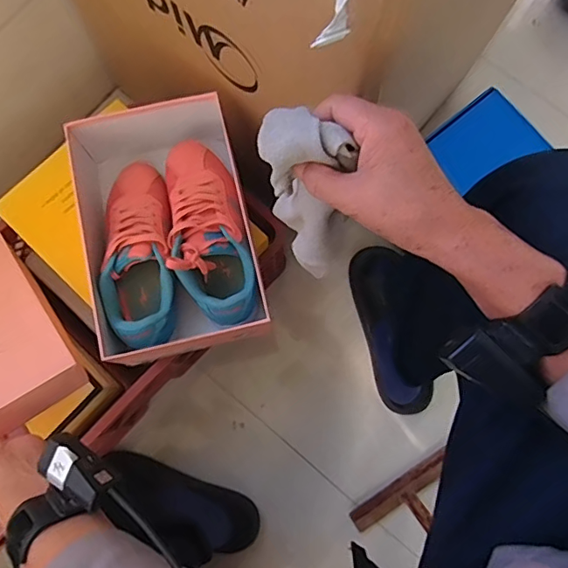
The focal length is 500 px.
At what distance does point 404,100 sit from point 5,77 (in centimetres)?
66.1

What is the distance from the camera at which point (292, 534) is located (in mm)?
780

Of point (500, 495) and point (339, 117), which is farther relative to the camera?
point (500, 495)

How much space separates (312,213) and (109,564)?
0.943 ft

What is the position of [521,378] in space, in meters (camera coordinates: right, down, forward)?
(0.160, 0.064, 0.337)

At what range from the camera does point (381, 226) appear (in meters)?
0.328

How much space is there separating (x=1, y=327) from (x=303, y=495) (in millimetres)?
508

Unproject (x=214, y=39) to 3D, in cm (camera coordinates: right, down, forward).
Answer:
(-7.1, -25.0, 50.5)

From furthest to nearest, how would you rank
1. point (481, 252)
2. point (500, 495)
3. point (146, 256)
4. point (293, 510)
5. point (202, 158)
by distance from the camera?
point (293, 510) > point (202, 158) > point (146, 256) > point (500, 495) > point (481, 252)

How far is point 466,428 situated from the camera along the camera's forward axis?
0.442 m

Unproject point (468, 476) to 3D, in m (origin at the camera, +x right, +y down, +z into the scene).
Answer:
(0.162, 0.169, 0.437)

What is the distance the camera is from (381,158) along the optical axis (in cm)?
31.9

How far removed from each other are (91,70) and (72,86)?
4.4cm

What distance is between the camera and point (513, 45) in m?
0.910

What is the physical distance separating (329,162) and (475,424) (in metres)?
0.264

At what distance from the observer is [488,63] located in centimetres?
92.0

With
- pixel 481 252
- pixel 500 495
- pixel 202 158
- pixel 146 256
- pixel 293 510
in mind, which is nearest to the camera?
pixel 481 252

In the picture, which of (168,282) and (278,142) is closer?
(278,142)

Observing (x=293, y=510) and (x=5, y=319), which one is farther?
(x=293, y=510)

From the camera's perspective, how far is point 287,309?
4.056ft

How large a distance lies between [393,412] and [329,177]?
1.916ft

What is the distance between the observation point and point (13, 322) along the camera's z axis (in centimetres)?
58.2

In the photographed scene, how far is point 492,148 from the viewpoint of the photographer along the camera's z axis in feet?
2.746
